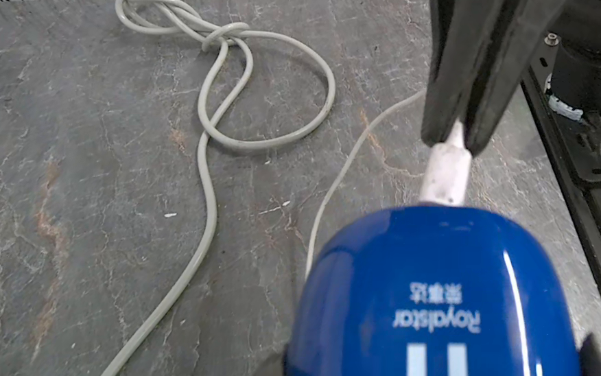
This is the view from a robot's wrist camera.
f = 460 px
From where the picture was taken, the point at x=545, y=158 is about 37.1 cm away.
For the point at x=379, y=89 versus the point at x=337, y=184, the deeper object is the point at x=379, y=89.
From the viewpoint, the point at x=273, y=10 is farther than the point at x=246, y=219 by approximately 18.7 cm.
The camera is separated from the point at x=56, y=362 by 36.3 cm.
